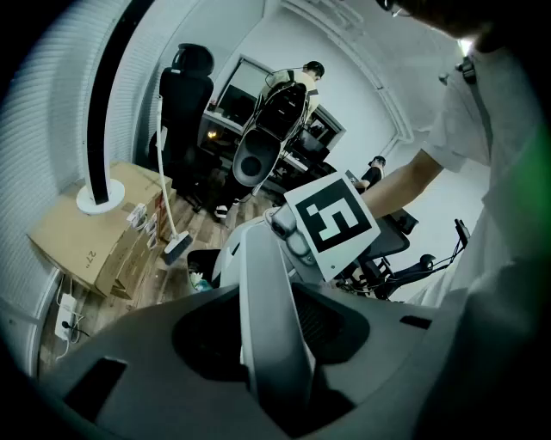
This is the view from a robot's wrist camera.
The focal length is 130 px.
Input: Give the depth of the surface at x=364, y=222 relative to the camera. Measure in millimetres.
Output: Roughly 99 millimetres from the viewpoint.
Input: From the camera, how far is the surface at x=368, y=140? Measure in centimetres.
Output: 214.5 centimetres, roughly.
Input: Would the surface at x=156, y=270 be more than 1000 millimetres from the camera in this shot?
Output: nope
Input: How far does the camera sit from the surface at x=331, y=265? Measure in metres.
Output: The camera is 0.108 metres from the surface at x=331, y=265.
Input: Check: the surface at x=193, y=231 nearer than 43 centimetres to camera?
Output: nope
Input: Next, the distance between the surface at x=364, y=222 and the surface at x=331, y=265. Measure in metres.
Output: ~0.048 metres
